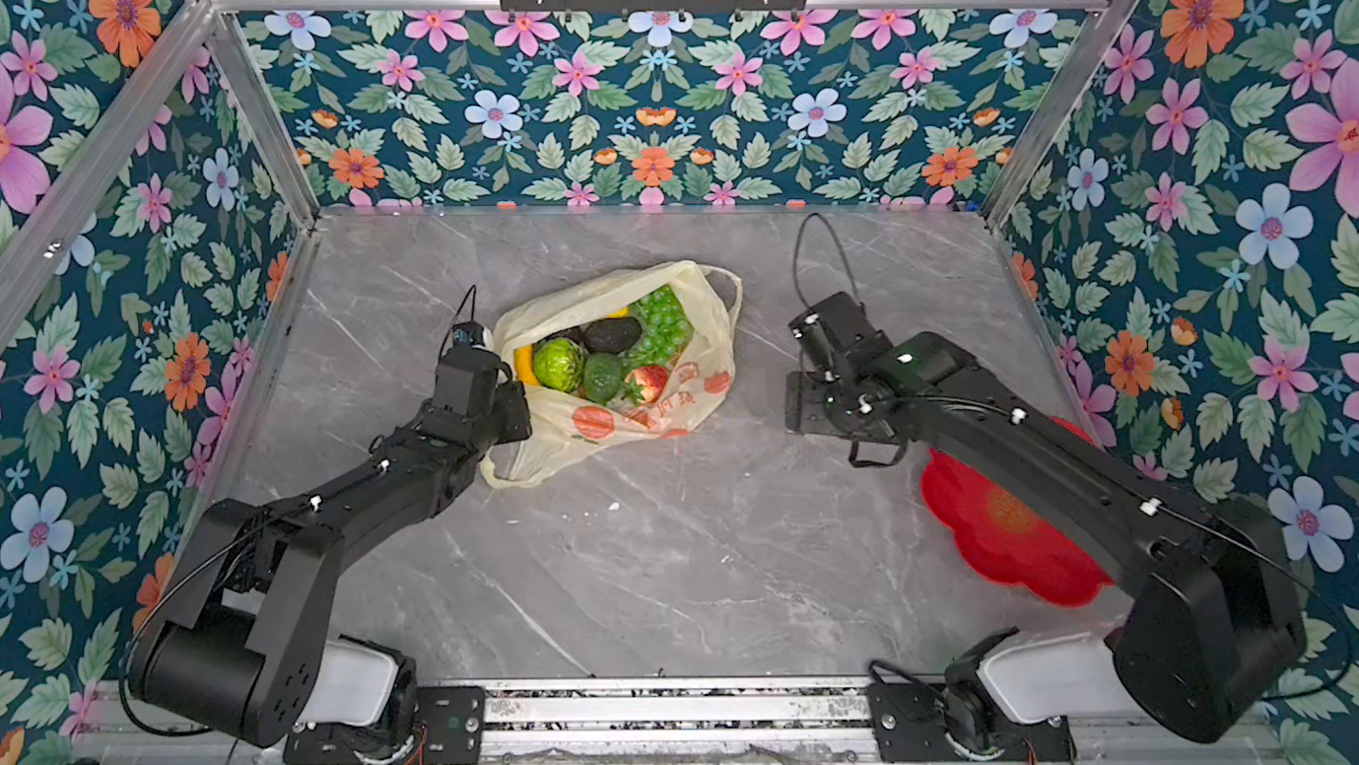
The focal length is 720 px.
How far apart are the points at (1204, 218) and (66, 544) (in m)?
1.309
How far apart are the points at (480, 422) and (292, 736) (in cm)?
37.4
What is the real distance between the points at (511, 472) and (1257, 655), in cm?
71.9
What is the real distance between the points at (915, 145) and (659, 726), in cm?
91.2
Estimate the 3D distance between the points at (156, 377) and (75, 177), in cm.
28.3
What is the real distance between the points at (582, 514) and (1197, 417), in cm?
74.5
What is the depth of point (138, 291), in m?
0.859
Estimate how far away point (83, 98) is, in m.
0.767
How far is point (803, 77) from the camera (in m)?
1.074
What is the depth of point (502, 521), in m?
0.900
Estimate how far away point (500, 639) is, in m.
0.817
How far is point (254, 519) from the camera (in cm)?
48.4
